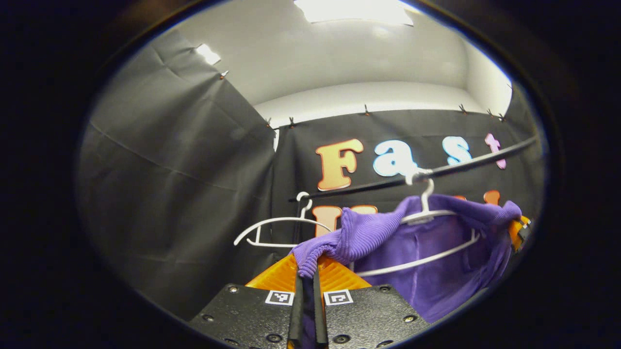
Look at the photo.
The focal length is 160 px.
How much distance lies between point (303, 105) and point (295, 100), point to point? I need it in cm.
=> approximately 17.3 centimeters
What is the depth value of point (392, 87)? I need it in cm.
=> approximately 116.9 centimeters
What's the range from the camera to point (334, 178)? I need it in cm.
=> approximately 75.1 centimeters
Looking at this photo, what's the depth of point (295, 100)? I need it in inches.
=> approximately 60.9 inches
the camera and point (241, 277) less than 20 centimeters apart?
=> no
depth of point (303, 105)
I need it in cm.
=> approximately 147.7 centimeters
